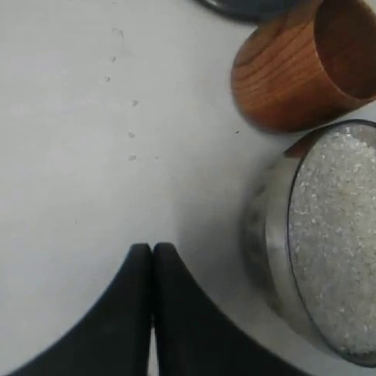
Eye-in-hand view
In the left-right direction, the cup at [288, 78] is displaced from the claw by 78 millimeters right.
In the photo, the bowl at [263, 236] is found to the right of the gripper.
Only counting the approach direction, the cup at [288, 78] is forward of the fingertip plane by 124 millimeters.
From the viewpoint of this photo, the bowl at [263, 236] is 211 millimeters away.
